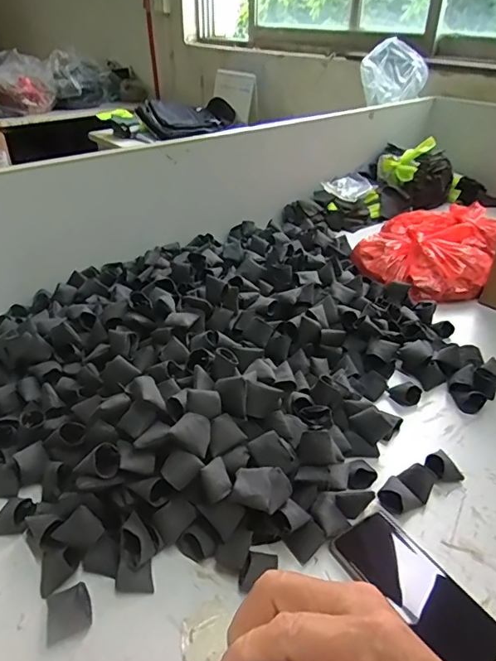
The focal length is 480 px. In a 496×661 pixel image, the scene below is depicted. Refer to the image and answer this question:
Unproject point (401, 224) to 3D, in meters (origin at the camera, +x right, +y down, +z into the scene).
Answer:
(0.343, -0.238, 1.072)

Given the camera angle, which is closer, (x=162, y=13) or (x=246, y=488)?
(x=246, y=488)

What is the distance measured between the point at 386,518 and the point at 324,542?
0.085 m

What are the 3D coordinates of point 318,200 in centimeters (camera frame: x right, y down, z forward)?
(17.5, -32.3, 118.6)

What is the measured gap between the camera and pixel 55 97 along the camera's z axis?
7.928 ft

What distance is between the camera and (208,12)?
2297mm

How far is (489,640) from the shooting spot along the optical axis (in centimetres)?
48.3

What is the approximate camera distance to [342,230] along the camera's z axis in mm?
1138

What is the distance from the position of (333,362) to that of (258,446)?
265 millimetres

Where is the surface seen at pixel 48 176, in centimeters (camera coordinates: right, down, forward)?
(-46.0, -35.6, 110.4)

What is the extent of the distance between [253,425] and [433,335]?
390mm

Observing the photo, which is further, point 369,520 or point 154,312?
point 154,312

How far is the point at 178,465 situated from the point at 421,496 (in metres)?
0.275

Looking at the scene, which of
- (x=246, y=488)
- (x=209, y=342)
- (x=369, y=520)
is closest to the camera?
(x=246, y=488)

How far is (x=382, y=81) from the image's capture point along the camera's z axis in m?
1.340

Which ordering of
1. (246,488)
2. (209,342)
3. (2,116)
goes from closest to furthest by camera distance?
(246,488), (209,342), (2,116)

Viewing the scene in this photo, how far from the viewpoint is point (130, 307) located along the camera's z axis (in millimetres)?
707

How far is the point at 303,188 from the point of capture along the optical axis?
46.32 inches

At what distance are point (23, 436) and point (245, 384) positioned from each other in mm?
284

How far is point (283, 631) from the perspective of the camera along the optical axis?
7.54 inches

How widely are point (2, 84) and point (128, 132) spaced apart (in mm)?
831

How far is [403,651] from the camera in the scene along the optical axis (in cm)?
18.6

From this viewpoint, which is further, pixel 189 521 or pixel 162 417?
pixel 162 417
